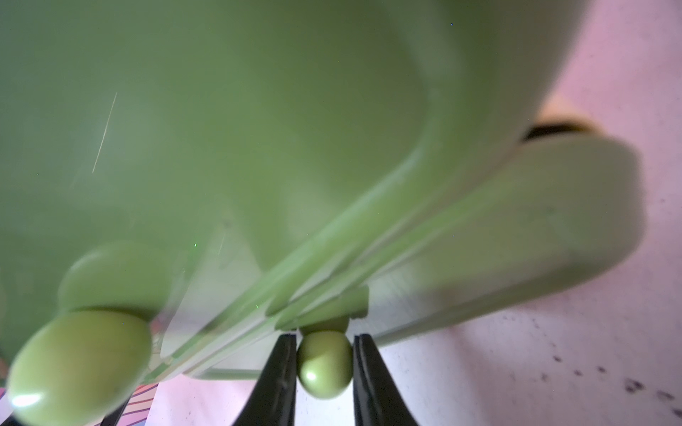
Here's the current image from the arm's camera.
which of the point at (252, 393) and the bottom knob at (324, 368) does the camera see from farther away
The bottom knob at (324, 368).
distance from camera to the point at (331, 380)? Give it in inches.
Approximately 3.4 in.
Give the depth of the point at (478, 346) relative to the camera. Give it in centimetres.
Approximately 9.5 cm.
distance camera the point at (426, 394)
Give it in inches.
Approximately 4.1 in.
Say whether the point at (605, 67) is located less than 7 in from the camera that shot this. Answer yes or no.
Yes.
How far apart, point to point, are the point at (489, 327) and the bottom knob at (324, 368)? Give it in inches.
Approximately 2.6 in.
